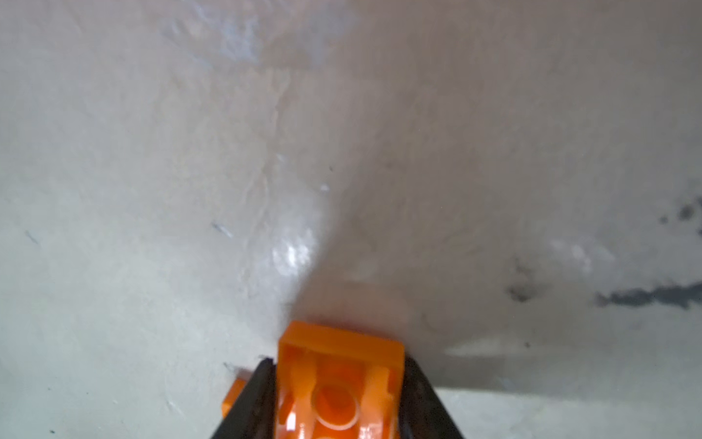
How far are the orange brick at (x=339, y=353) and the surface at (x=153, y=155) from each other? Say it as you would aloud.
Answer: Seven centimetres.
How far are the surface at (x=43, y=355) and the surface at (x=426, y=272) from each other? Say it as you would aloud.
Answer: Seventeen centimetres.
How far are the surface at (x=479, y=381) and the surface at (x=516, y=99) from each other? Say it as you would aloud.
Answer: Seven centimetres.
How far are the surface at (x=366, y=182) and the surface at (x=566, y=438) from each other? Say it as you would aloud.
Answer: Nine centimetres.
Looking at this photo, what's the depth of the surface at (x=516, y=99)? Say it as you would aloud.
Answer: Six centimetres.
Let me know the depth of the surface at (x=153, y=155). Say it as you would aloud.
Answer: Nine centimetres.
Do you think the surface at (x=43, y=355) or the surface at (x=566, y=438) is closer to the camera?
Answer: The surface at (x=566, y=438).
